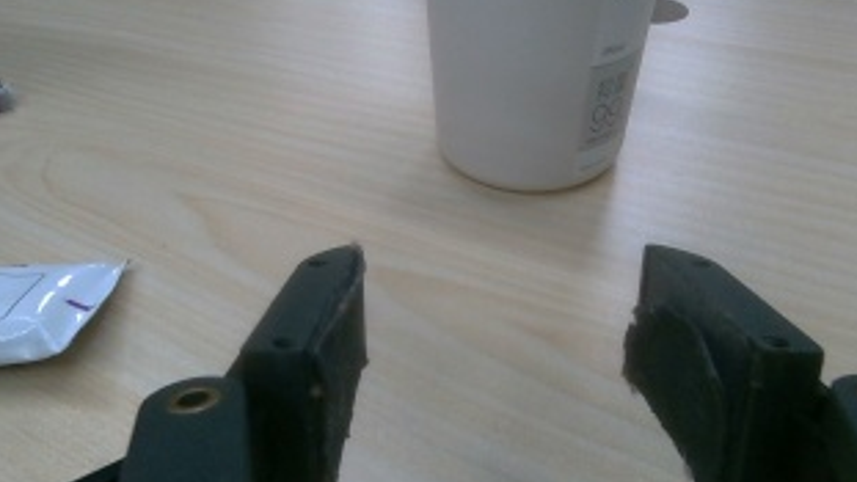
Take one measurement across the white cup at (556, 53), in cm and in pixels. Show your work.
True span ≈ 6.6 cm
Edges: (431, 53), (640, 53)
Span in the image = 640 - 431 = 209 px
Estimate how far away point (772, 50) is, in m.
0.30
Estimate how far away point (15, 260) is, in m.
0.19
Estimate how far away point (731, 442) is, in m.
0.07
